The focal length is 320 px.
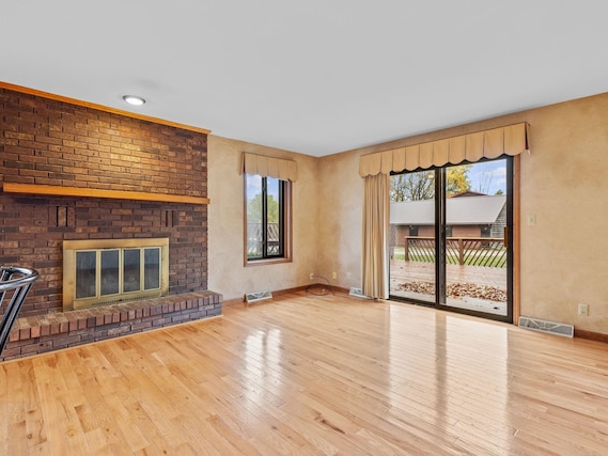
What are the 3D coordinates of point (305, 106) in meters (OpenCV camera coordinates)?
(0.01, -1.33, 3.46)

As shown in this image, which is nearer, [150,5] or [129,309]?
[150,5]

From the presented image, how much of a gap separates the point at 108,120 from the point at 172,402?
3.09m

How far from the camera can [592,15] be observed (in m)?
1.99

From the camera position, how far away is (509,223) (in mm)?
3789

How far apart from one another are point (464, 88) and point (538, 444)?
9.19ft

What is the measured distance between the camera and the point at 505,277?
13.0 feet

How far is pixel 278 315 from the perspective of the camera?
416 cm

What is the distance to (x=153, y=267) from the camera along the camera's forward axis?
12.9ft

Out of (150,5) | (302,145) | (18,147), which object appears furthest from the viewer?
(302,145)

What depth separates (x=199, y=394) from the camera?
2.21 m

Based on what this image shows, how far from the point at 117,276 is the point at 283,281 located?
2.56 meters

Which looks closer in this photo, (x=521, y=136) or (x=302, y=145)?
(x=521, y=136)

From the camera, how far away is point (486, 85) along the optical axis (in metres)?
2.96

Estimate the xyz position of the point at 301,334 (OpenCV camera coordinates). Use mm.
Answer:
(-25, 1150, 3432)

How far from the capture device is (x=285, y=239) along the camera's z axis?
556cm

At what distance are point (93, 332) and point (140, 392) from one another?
1.35 metres

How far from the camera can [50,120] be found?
3204mm

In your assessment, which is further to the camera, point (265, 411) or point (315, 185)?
point (315, 185)

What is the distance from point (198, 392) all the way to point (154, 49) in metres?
2.52

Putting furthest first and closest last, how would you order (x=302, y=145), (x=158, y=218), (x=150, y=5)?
1. (x=302, y=145)
2. (x=158, y=218)
3. (x=150, y=5)

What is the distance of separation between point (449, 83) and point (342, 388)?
9.03ft

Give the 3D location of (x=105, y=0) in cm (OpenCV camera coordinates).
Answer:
(-116, -133, 185)
